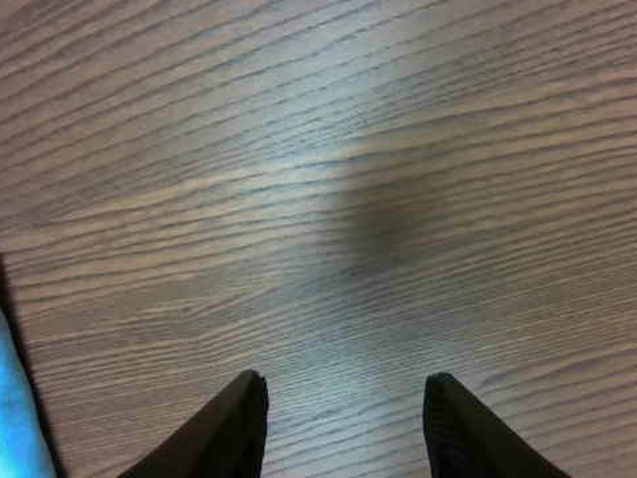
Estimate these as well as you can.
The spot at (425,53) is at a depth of 0.222 meters.
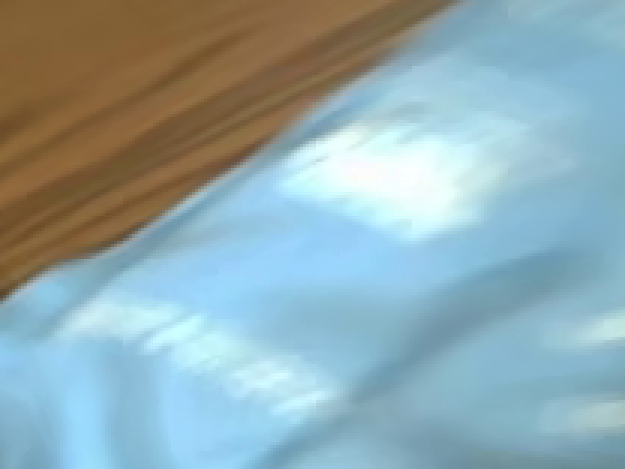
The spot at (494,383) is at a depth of 0.233 meters.
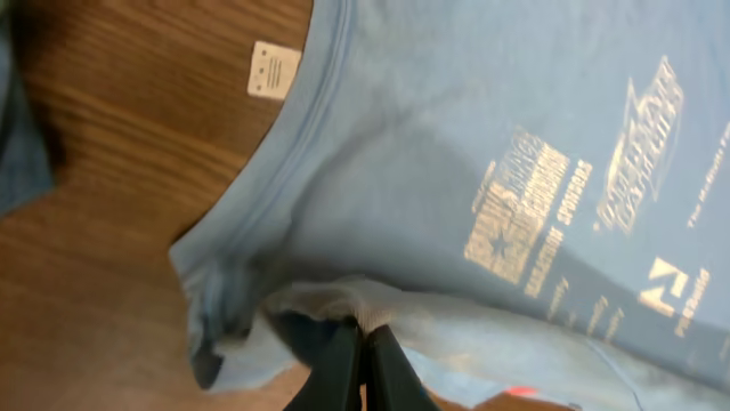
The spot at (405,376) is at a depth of 0.063 meters.
